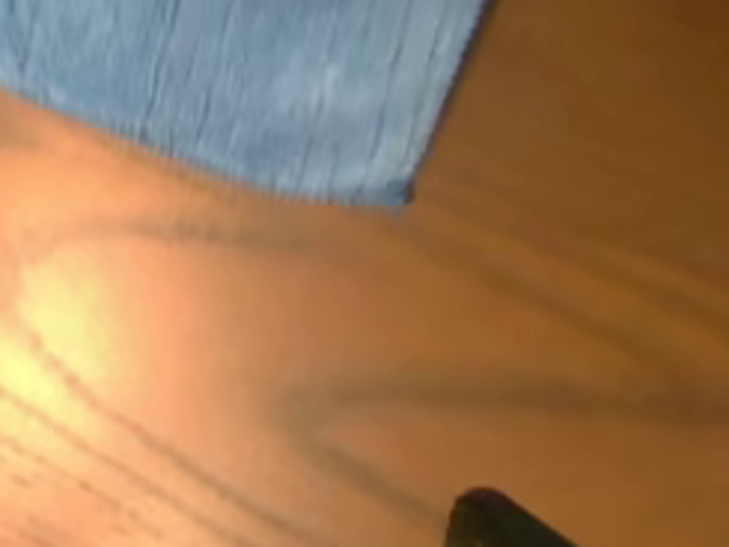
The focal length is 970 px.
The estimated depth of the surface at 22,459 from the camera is 28.3 centimeters.
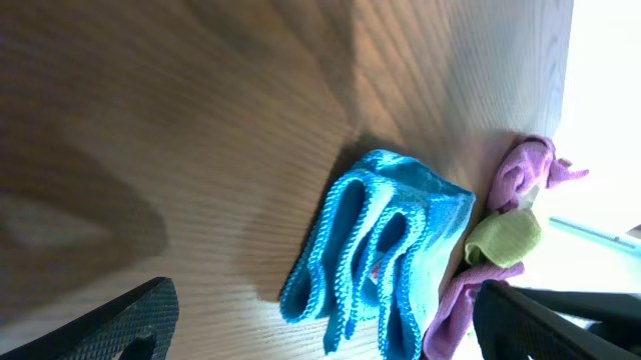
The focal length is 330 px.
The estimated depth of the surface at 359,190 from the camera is 15.9 centimeters.
